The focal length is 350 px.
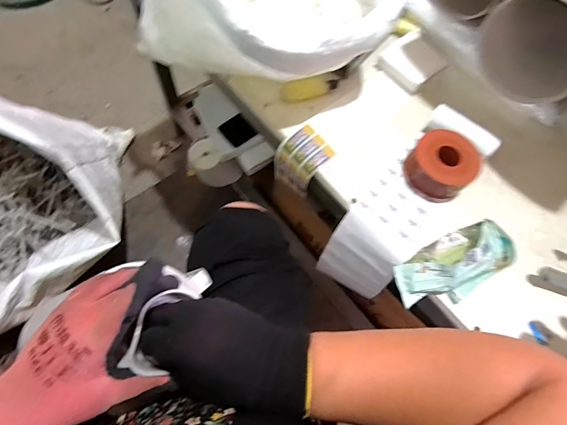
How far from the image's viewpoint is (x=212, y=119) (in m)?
0.876

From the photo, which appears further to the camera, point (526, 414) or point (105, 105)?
point (105, 105)

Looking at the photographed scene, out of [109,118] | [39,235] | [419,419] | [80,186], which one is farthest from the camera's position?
[109,118]

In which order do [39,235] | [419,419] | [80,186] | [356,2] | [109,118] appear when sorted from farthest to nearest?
[109,118]
[39,235]
[80,186]
[356,2]
[419,419]

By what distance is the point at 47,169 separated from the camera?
93.4 centimetres

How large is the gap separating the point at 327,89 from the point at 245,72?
149 mm

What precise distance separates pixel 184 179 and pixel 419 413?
0.901 meters

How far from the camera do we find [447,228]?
52.9 cm

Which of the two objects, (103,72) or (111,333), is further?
(103,72)

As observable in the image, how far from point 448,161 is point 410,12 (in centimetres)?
32.6

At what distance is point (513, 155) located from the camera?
24.35 inches

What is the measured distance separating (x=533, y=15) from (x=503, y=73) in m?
0.089

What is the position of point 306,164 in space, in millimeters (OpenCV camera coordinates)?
(37, -76, 549)

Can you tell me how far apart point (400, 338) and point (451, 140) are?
1.204 ft

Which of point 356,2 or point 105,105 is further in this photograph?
point 105,105

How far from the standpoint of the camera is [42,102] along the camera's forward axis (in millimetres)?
1223

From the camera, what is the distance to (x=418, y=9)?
0.637m

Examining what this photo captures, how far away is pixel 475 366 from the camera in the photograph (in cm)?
23.9

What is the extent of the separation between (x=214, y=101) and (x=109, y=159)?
321 millimetres

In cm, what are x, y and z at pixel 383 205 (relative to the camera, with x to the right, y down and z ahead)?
(15.3, -1.0, 53.1)

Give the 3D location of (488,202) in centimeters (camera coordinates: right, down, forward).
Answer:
(32.2, -1.5, 55.0)

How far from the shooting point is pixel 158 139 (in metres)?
1.215

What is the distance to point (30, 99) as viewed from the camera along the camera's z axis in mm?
1209
